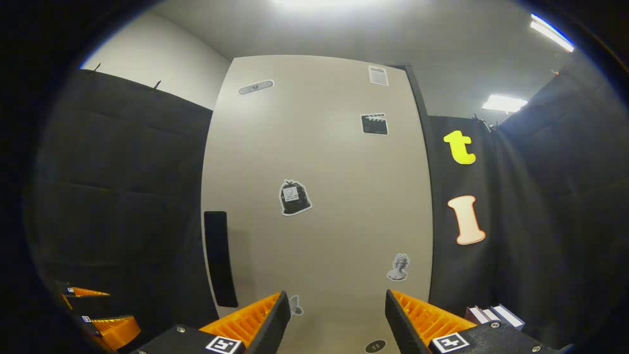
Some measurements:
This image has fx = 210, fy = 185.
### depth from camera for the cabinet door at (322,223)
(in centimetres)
It's about 26 centimetres away.

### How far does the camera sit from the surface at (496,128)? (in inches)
35 inches from the camera.

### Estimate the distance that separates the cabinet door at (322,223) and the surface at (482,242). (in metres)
About 1.00 metres, straight-line.

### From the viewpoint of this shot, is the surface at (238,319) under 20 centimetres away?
Yep.

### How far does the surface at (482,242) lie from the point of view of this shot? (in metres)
Looks like 0.73 metres.

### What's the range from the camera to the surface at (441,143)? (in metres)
That's 1.08 metres.

